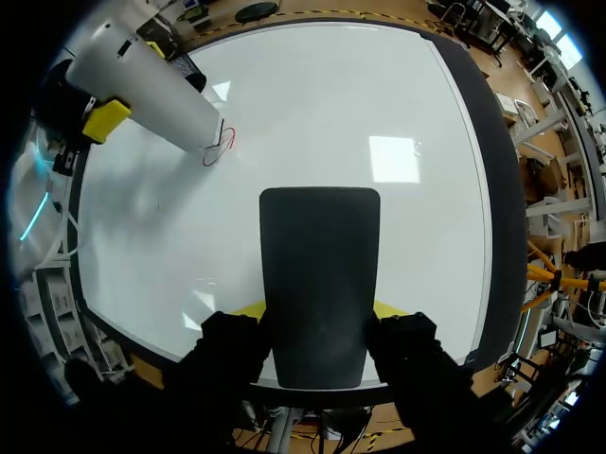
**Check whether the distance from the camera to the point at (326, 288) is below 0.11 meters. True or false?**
true

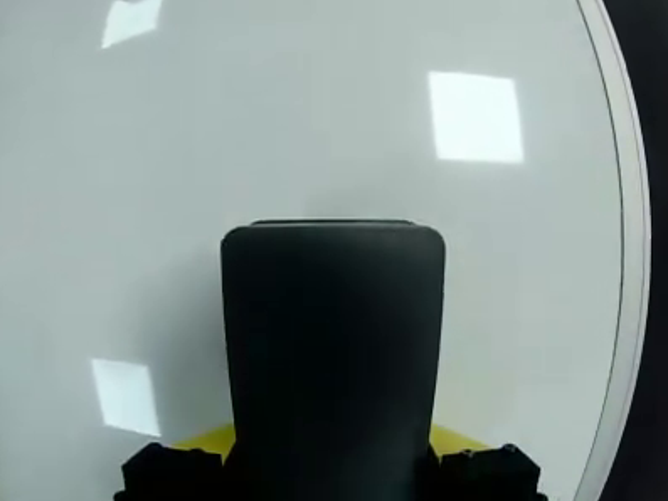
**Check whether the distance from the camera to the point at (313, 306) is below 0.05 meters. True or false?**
false

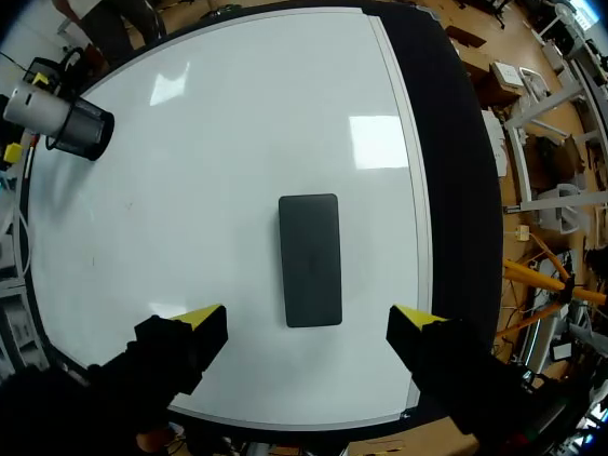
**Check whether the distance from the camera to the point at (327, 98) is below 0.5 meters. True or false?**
true

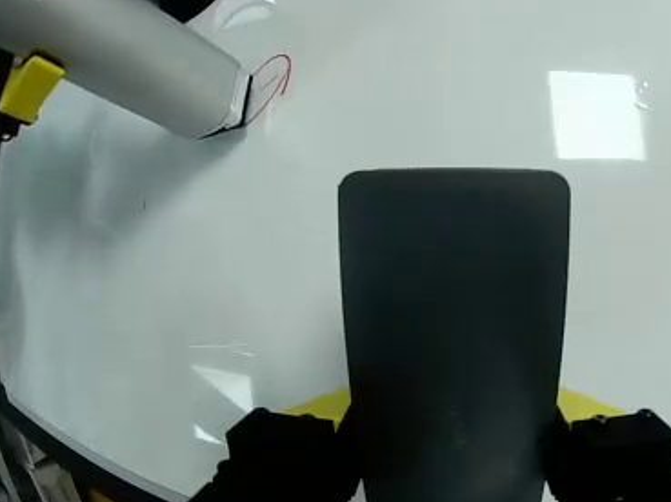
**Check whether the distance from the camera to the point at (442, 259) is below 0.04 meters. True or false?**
false

